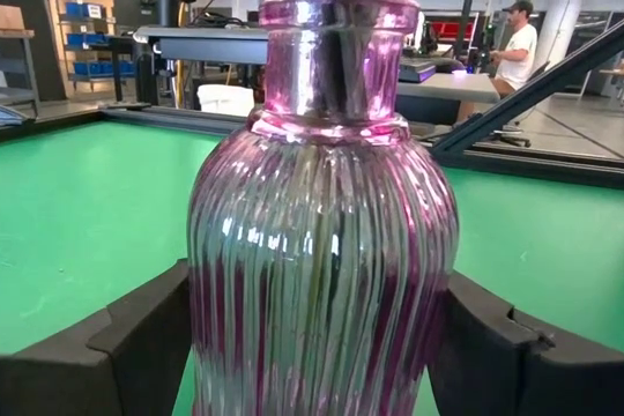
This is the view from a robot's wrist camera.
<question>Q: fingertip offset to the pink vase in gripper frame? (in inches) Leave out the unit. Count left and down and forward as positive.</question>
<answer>(0.0, -1.2, -1.2)</answer>
